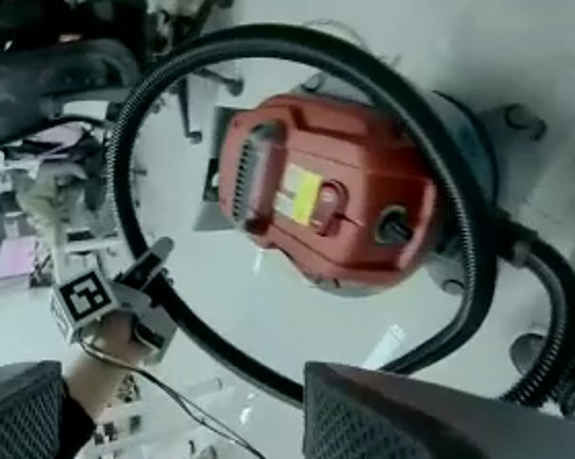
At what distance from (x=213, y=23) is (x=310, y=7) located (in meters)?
0.61

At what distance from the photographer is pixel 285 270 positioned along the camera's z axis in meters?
1.11

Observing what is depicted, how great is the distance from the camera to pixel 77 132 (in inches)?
74.63

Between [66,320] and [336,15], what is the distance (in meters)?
0.93

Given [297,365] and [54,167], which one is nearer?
[297,365]

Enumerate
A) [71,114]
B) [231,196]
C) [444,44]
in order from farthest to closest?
[71,114] > [444,44] > [231,196]

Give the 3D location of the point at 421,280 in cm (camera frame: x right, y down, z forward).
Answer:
(31.0, 11.7, 74.1)

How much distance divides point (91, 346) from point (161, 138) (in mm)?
1800

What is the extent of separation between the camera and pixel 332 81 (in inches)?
15.01

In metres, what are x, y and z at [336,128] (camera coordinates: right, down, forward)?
(0.055, -0.104, 0.332)

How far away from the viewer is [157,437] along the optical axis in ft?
5.29

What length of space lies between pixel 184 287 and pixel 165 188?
25.87 inches

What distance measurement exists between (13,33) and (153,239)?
179.4cm

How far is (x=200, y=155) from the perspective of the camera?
1479 millimetres

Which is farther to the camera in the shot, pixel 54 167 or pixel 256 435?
pixel 54 167

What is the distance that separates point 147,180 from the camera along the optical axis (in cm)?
220.5

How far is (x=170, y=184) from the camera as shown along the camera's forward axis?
1843 mm

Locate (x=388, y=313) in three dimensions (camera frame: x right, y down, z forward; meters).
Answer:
(0.260, 0.210, 0.814)

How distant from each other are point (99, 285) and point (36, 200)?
2.18 m

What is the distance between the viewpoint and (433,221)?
13.45 inches

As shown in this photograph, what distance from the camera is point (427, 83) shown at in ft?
2.15

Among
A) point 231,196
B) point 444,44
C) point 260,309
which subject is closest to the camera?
point 231,196

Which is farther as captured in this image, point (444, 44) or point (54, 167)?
point (54, 167)
